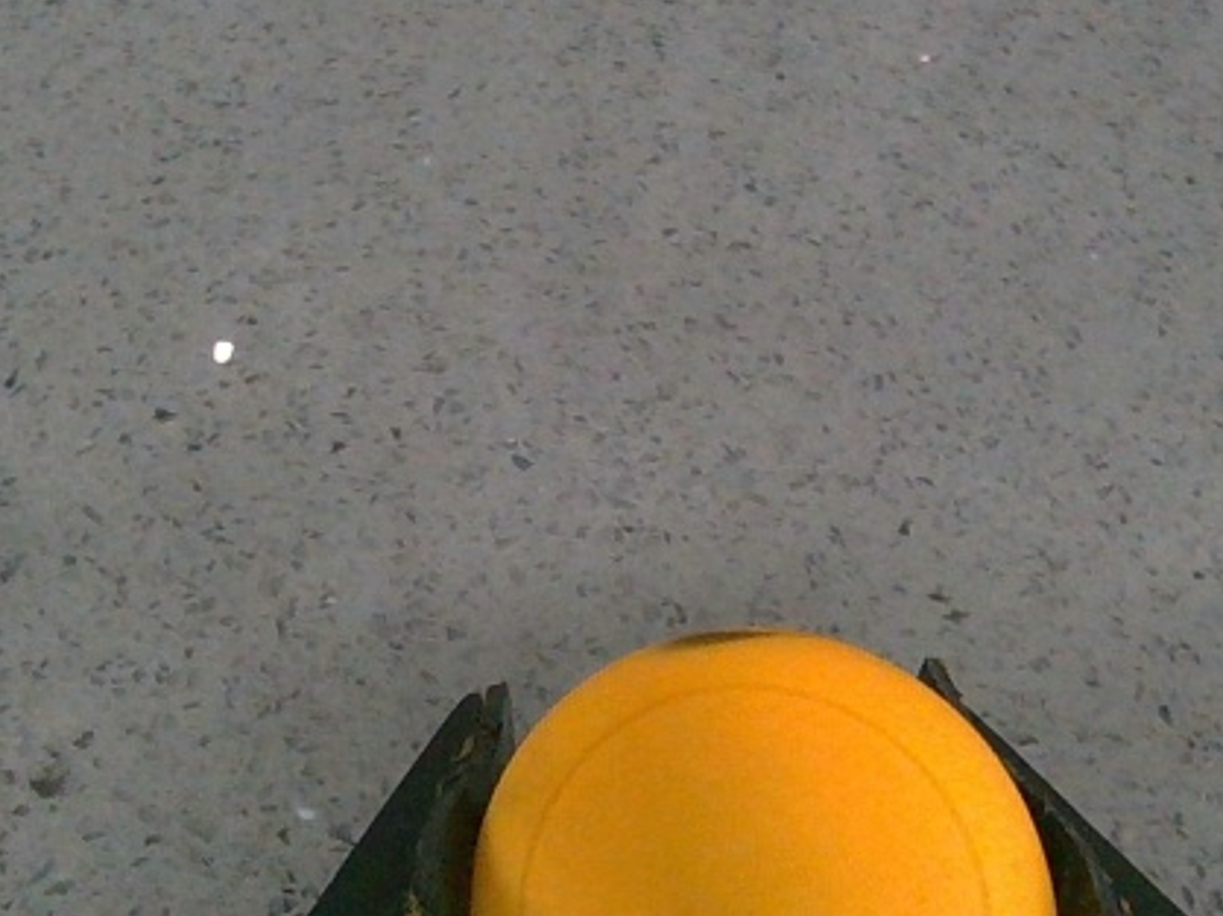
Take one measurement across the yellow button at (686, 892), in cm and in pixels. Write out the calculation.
True span ≈ 3.7 cm
Endpoints: (472, 892), (1054, 892)
Span in pixels = 1054 - 472 = 582 px
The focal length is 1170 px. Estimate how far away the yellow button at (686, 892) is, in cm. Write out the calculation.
Distance = focal length · true span / span in pixels = 1170 · 3.7 / 582 = 7.4 cm
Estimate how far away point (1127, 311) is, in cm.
24.0
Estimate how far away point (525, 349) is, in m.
0.219
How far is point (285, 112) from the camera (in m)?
0.245
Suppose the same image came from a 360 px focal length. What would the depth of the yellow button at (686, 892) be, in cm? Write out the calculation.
Distance = focal length · true span / span in pixels = 360 · 3.7 / 582 = 2.3 cm
